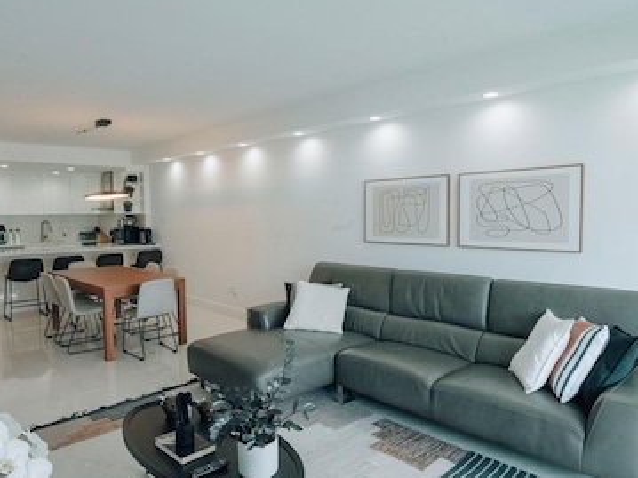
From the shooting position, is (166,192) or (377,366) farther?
(166,192)

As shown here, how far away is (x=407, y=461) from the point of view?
276 centimetres

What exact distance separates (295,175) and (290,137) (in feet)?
1.33

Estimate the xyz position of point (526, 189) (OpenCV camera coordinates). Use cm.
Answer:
(146, -35, 355)

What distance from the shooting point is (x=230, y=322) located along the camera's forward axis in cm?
604

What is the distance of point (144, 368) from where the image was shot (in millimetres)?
4292

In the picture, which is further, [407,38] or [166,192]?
[166,192]

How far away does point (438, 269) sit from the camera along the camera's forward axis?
4102mm

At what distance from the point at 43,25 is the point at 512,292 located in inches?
131

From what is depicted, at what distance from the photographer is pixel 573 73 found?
3146mm

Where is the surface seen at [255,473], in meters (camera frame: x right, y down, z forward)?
(-0.25, 0.91, 1.89)

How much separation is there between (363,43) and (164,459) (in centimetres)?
266

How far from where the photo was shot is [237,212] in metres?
6.16

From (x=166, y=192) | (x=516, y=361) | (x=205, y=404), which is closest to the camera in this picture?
(x=205, y=404)

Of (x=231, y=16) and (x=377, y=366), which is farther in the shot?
(x=377, y=366)

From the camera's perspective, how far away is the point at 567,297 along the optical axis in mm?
3147

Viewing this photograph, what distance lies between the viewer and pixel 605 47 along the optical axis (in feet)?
9.72

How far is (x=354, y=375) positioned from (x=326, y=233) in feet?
6.38

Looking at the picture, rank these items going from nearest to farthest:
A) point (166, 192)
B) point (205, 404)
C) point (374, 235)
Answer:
point (205, 404) → point (374, 235) → point (166, 192)

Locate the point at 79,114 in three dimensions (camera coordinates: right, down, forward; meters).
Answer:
(-2.46, -1.27, 4.92)

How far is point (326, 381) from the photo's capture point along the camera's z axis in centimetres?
349

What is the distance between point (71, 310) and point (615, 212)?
4.66m

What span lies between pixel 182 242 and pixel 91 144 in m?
1.92
